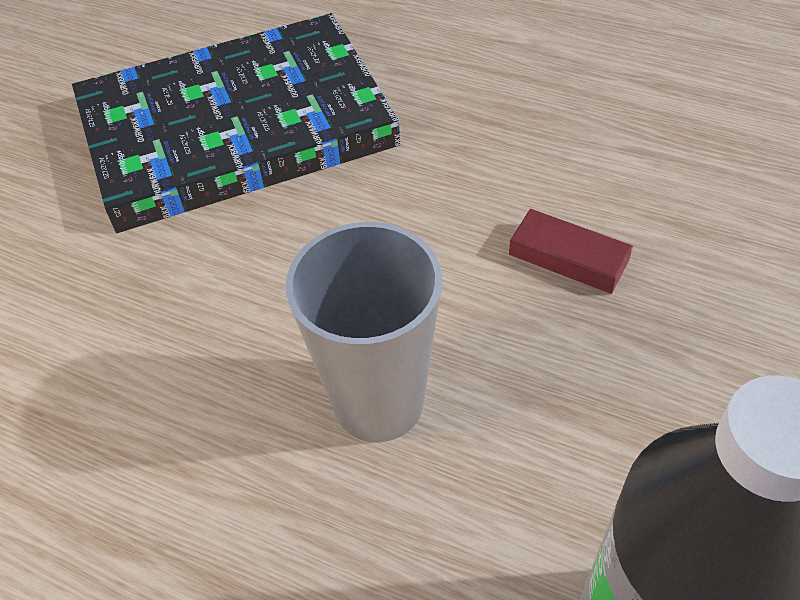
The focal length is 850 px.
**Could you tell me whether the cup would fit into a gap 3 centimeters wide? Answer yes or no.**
no

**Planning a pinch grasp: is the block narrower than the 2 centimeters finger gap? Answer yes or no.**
no

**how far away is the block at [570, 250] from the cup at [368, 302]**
13.2 centimeters

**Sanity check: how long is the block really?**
6.5 centimeters

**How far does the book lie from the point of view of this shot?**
55.4 centimeters

